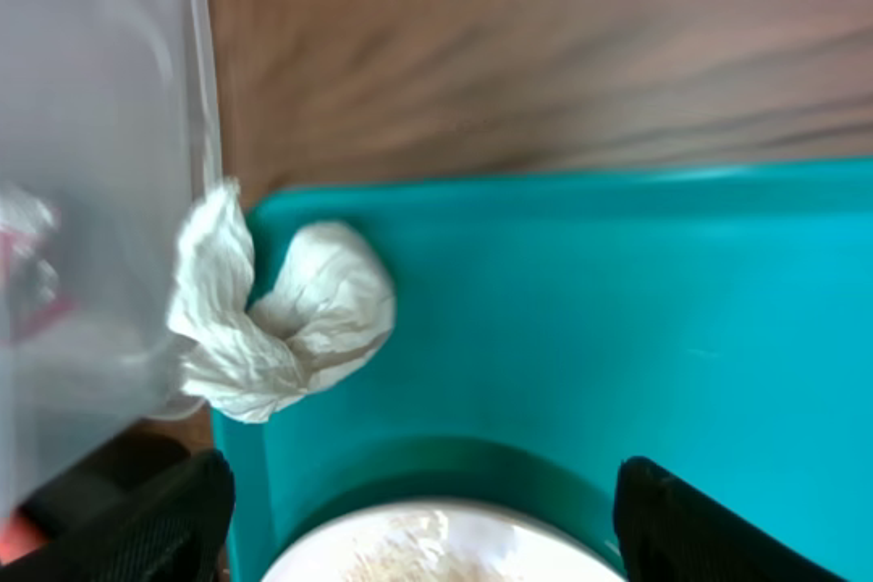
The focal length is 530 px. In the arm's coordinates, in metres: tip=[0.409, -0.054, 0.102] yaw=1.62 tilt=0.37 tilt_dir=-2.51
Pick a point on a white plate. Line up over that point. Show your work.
White plate: at (421, 540)
Going straight down, the gripper lands at: (482, 344)
Offset right in the picture ~ -0.021 m
Offset up in the picture ~ -0.080 m
Picture right, in the arm's axes = (cos(yaw), sin(yaw)) = (cos(1.62), sin(1.62)) = (-0.049, 0.999)
Picture up, in the arm's axes = (-sin(yaw), cos(yaw)) = (-0.999, -0.049)
Move = offset right * picture right + offset up * picture up = -0.021 * (-0.049, 0.999) + (-0.080) * (-0.999, -0.049) = (0.081, -0.017) m
Goal = tip + move = (0.409, -0.054) + (0.081, -0.017) = (0.490, -0.071) m
Distance to move = sqrt(0.081**2 + (-0.017)**2) = 0.083 m
Lined up to begin with (within 0.02 m)? 0.083 >= 0.02, so no
